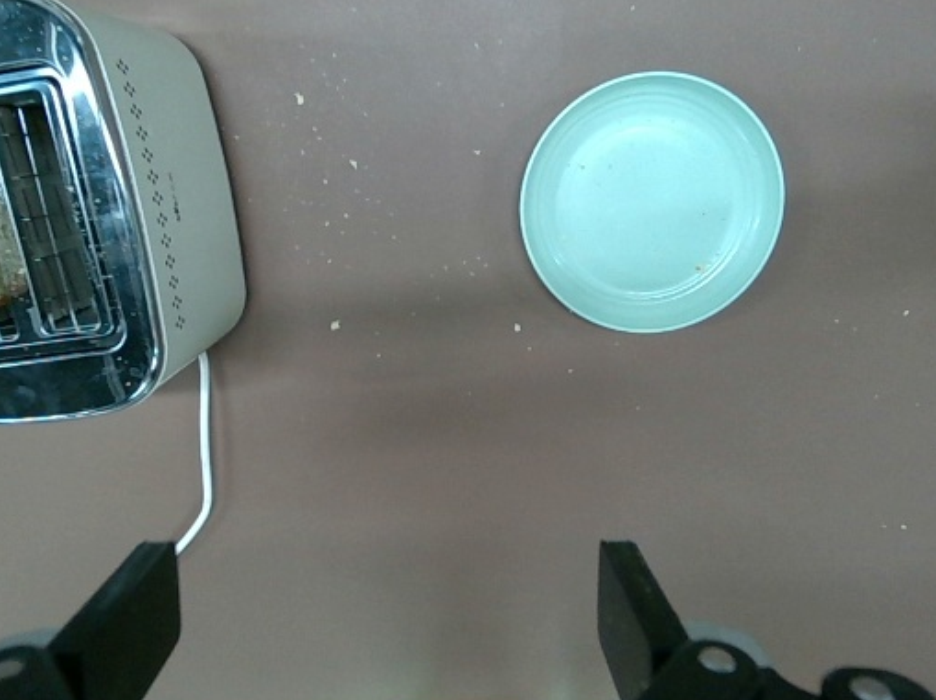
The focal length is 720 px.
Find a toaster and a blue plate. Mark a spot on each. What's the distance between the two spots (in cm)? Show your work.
Toaster: pixel (81, 105), depth ~ 39.0 cm
Blue plate: pixel (653, 195), depth ~ 55.3 cm
Gap in the image plane ~ 36.5 cm
Depth gap = 55.3 - 39.0 = 16.3 cm
Straight-line distance = sqrt(gap in the image plane**2 + depth gap**2) = sqrt(36.5**2 + 16.3**2) = 40.0 cm
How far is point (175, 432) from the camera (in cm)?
62.6
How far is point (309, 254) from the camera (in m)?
0.58
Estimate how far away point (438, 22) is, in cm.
54.0
